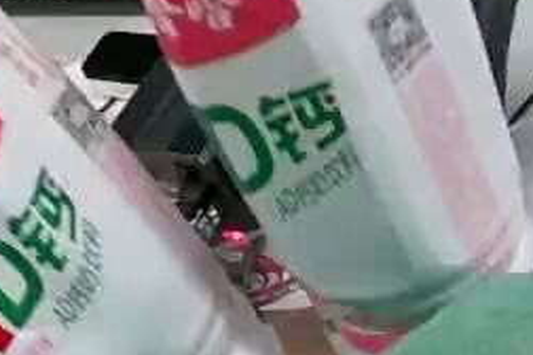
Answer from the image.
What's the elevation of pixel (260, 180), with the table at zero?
0.292 metres.
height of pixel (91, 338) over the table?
0.272 metres.
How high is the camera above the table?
0.406 metres.
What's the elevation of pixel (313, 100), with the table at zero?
0.311 metres.
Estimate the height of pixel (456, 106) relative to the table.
0.289 metres.
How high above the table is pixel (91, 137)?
0.308 metres.
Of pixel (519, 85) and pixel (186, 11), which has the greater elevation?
Pixel (186, 11).
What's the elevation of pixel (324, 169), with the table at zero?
0.293 metres.
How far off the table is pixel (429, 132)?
0.290 metres.
